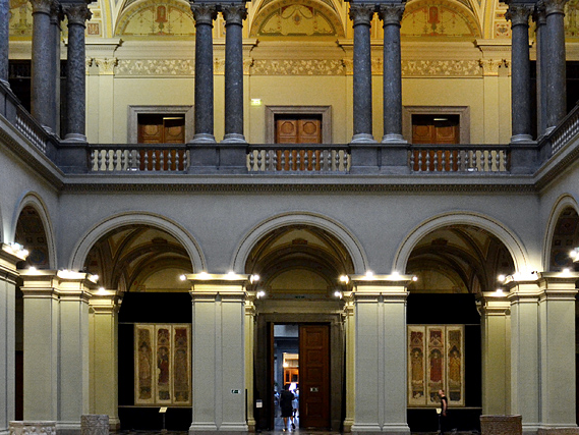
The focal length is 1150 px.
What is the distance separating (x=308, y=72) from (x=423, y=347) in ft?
26.5

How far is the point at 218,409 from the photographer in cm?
2413

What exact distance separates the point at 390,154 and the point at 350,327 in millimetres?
6052

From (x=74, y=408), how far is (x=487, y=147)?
10466 mm

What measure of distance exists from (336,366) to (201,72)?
10819 millimetres

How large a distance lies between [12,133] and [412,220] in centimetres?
878

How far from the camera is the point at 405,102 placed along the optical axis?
30.0 m

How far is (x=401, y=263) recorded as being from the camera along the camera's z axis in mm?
24357

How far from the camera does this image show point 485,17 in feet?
97.2

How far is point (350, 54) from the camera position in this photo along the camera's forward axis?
98.4 ft

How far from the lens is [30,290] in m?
23.7

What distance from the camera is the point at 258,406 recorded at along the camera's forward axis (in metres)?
32.0

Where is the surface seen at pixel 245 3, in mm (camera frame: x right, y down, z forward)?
(-975, -4758, 25560)

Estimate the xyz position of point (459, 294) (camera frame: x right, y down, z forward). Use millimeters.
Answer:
(4633, 2106, 31507)

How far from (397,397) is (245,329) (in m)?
4.14

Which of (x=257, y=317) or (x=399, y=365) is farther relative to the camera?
(x=257, y=317)

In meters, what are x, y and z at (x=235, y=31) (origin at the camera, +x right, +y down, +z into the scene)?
(-1.18, -4.06, 25.04)

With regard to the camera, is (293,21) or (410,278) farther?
(293,21)

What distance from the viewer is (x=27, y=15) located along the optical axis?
100.0ft

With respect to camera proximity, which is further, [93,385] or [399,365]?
[93,385]

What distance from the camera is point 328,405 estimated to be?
1278 inches
